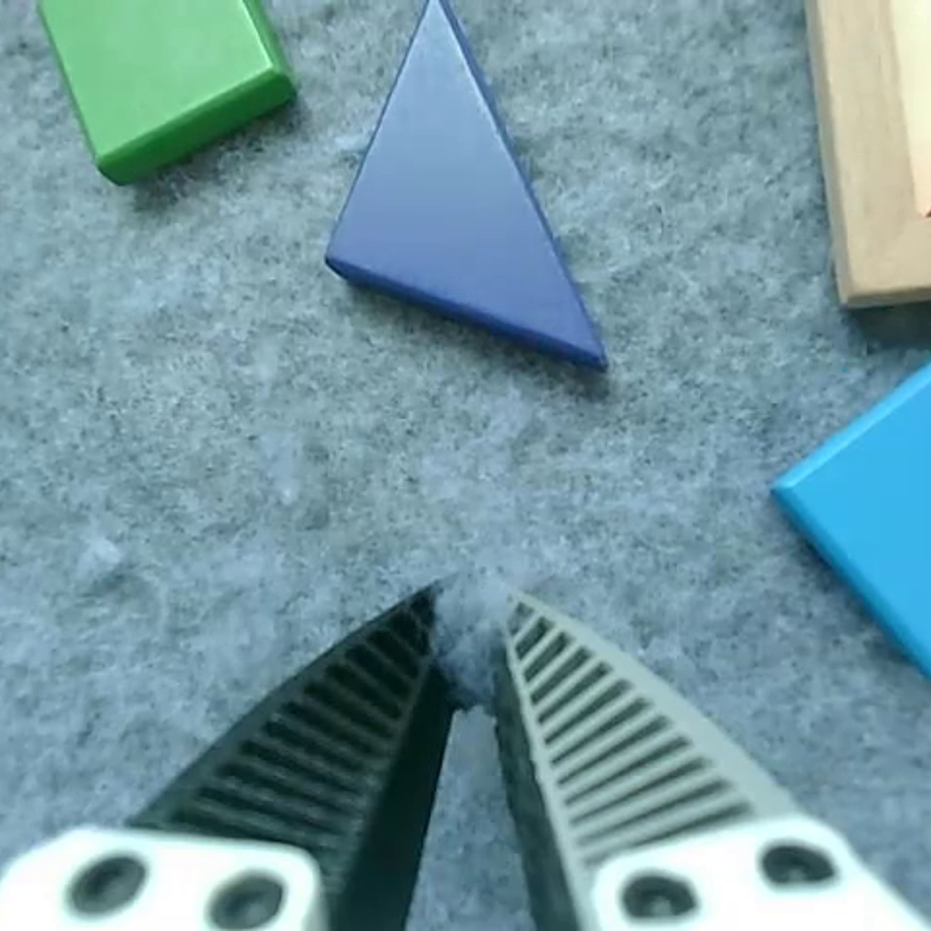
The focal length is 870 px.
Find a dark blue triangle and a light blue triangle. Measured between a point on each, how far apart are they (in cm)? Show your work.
Dark blue triangle: pixel (458, 204), depth ≈ 13.1 cm
Light blue triangle: pixel (895, 497), depth ≈ 11.7 cm
Gap in the image plane ≈ 7.3 cm
Depth gap = 13.1 - 11.7 = 1.4 cm
Total distance = sqrt(gap in the image plane^2 + depth gap^2) = sqrt(7.3^2 + 1.4^2) = 7.4 cm
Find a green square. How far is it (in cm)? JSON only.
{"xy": [163, 76], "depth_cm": 14.2}
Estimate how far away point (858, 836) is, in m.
0.12
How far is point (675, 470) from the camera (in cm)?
13.1
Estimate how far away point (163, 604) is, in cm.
14.2
